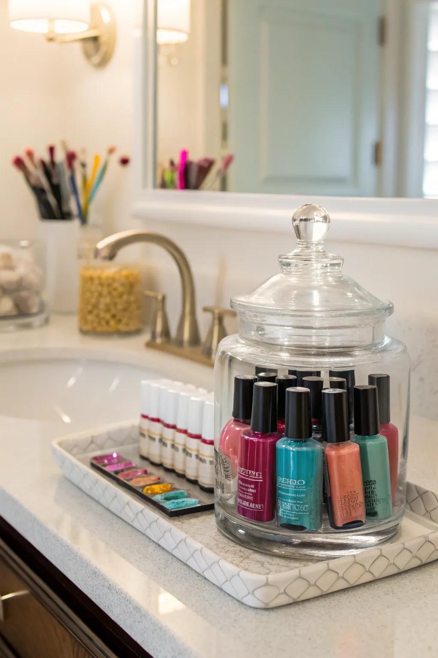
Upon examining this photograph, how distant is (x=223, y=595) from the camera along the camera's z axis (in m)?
0.56

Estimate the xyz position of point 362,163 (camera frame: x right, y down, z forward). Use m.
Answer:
(0.20, -0.23, 1.02)

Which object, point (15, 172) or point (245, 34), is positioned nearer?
point (245, 34)

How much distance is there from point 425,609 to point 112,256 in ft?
2.58

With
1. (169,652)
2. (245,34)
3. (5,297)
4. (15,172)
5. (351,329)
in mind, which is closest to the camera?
(169,652)

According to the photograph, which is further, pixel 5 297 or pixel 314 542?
pixel 5 297

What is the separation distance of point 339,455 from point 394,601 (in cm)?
11

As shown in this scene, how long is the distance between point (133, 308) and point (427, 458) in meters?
0.79

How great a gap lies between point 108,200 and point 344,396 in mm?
1247

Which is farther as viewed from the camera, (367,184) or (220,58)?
(220,58)

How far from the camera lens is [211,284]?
4.55 ft

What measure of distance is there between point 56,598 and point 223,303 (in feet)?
2.47

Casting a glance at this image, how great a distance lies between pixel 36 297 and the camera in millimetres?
1521

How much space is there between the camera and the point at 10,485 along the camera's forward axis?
0.76m

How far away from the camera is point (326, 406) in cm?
57

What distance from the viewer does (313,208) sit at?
2.22 ft

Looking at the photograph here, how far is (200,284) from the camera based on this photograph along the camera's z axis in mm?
1417

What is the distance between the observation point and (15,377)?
1.35 metres

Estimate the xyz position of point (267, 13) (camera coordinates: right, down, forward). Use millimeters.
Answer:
(80, -512, 1202)

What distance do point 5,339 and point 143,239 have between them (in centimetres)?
36

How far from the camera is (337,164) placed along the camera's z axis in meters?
1.07

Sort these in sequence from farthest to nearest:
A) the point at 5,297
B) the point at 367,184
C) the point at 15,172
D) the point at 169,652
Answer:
the point at 15,172
the point at 5,297
the point at 367,184
the point at 169,652

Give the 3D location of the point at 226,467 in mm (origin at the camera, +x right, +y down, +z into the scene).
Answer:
(7, 119, 637)
